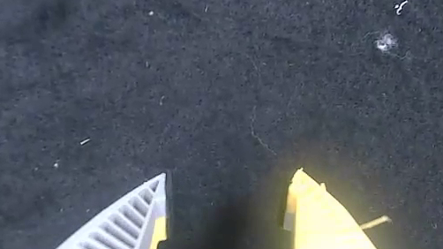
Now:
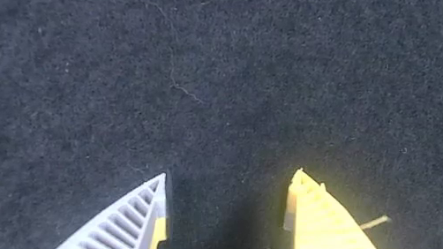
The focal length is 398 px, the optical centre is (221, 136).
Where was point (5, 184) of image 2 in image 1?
[87, 199]
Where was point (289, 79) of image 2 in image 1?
[349, 142]
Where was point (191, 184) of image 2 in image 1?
[246, 225]
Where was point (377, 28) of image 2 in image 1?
[431, 110]
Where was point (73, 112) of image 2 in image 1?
[159, 142]
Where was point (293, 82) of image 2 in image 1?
[352, 146]
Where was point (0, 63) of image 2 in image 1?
[106, 86]
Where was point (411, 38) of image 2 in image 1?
out of view
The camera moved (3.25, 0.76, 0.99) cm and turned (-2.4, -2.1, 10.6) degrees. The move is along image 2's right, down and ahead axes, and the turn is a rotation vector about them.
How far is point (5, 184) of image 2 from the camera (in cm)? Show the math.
Same point in image 1: (87, 199)
Lens distortion: small
Corrected for the turn = (87, 199) rotated by (2.4, 2.1, -10.6) degrees = (116, 203)
Shift in x = 116 - 5 = 111 px
Pixels from centre = 116 - 221 = -105 px
Depth = (focal length * move right - pixels from centre * move ahead) / shift = (398 * 3.25 - (-105) * 0.99) / 111 = (1293.5 - (-103.95)) / 111 = 1397.45 / 111 = 12.6 cm
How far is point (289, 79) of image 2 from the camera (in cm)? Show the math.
Same point in image 1: (349, 142)
Lens distortion: small
Corrected for the turn = (349, 142) rotated by (2.4, 2.1, -10.6) degrees = (363, 100)
Shift in x = 363 - 289 = 74 px
Pixels from centre = 363 - 221 = 142 px
Depth = (focal length * move right - pixels from centre * move ahead) / shift = (398 * 3.25 - 142 * 0.99) / 74 = (1293.5 - 140.58) / 74 = 1152.92 / 74 = 15.6 cm
